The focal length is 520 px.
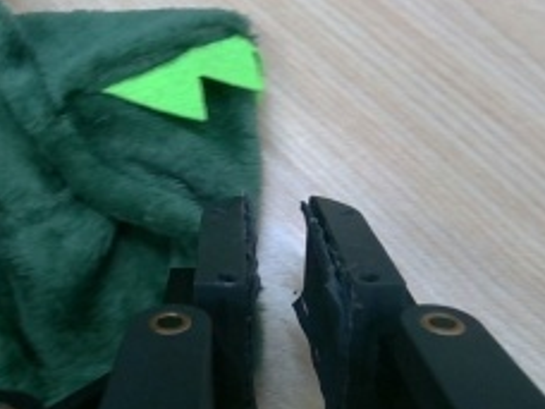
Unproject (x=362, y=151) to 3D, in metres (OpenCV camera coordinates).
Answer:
(0.023, -0.014, 0.140)

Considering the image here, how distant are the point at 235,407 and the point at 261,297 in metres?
0.050

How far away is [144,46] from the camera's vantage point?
128 millimetres

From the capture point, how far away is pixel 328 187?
136mm

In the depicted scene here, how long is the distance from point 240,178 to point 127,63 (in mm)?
40

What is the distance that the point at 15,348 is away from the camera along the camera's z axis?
9.4cm

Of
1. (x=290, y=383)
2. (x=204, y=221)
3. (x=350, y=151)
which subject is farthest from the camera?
(x=350, y=151)

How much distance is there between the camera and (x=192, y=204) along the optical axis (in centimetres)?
10.5

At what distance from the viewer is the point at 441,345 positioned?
6.7 cm

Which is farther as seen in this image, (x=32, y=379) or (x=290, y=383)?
(x=290, y=383)

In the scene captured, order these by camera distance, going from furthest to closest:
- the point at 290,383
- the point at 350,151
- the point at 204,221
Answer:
the point at 350,151 > the point at 290,383 > the point at 204,221

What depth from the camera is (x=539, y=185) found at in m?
0.136

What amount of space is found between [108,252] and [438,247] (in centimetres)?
7.9

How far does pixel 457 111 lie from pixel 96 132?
0.312 ft

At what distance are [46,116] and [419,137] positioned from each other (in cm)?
9.6

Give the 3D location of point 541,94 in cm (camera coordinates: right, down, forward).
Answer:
(7.2, -3.0, 14.6)

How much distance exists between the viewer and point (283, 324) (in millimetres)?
123

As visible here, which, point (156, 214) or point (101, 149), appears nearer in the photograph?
point (156, 214)

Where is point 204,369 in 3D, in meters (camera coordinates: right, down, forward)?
(-0.008, 0.020, 0.061)

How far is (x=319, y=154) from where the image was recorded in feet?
0.458

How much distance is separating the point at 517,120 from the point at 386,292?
0.090 meters

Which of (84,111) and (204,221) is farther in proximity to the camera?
(84,111)

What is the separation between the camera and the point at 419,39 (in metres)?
0.152
